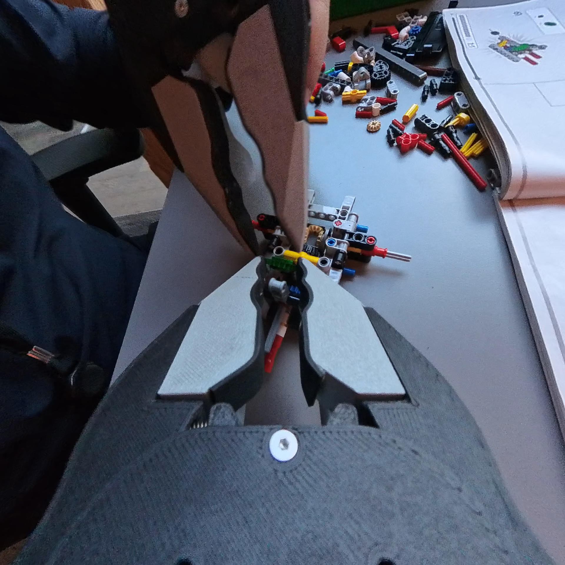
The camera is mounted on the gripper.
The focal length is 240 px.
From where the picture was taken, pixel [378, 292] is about 16.4 centimeters away.
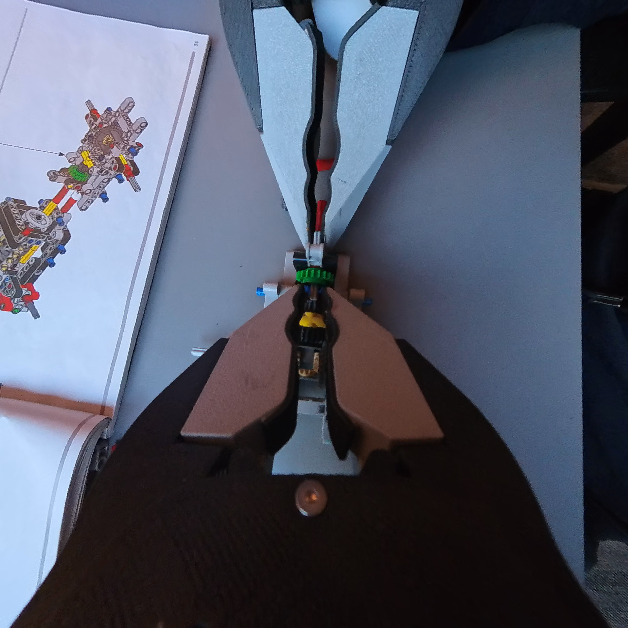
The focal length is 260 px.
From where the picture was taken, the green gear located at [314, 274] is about 13.3 centimeters away.
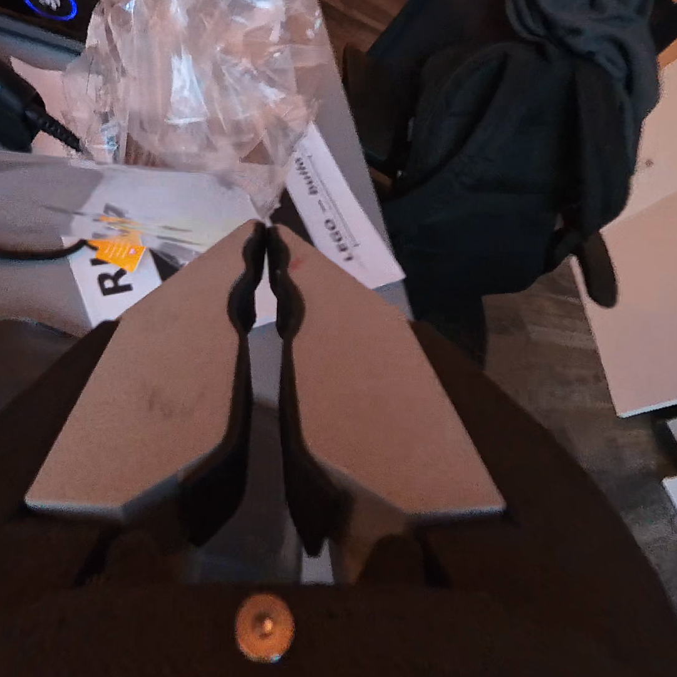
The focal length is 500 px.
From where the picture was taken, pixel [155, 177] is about 22.6 centimeters away.
